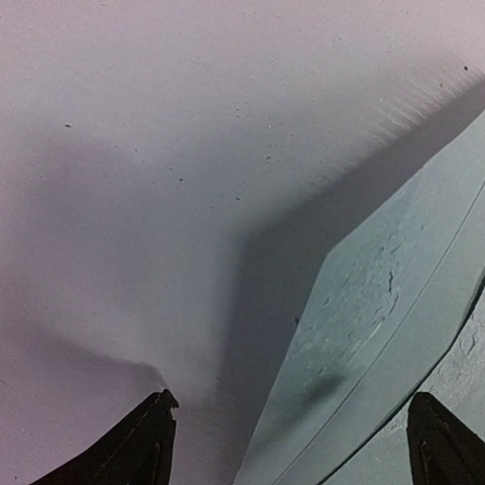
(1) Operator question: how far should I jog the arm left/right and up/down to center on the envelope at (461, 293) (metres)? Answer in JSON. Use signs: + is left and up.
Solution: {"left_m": -0.066, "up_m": 0.015}
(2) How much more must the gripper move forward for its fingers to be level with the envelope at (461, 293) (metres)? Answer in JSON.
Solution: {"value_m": 0.040}
